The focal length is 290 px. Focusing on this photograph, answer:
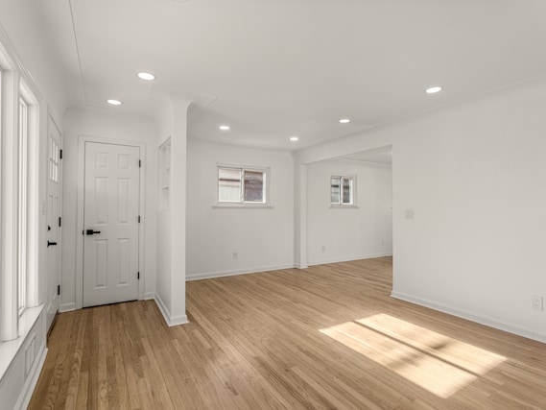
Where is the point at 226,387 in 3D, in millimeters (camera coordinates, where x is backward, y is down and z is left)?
(-2036, 1262, 317)

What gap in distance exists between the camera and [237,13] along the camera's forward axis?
1.83 meters

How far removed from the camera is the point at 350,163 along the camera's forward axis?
7007mm

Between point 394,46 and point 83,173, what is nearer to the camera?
point 394,46

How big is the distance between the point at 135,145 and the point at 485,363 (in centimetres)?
442

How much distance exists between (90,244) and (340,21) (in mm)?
3680

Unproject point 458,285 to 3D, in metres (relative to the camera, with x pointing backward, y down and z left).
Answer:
(-3.38, 0.94, -2.16)

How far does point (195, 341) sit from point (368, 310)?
2.07 m

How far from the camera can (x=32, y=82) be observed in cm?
202

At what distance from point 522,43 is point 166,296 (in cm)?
396

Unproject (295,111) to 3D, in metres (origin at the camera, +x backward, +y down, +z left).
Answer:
(-3.71, -1.18, -0.28)

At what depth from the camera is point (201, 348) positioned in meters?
2.61

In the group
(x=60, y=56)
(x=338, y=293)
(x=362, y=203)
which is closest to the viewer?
(x=60, y=56)

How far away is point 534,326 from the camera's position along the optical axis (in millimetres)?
2755

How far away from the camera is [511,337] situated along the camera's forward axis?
2.79 m

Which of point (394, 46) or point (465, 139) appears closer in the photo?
point (394, 46)

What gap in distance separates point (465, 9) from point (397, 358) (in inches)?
99.9

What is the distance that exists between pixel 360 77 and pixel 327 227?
4.28m

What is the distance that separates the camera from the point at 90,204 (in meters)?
3.71

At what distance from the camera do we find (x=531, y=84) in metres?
2.74

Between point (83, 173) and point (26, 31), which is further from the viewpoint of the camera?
point (83, 173)

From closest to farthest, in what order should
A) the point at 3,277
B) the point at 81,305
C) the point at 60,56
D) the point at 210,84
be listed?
the point at 3,277
the point at 60,56
the point at 210,84
the point at 81,305

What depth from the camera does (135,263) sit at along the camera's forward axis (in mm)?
3970
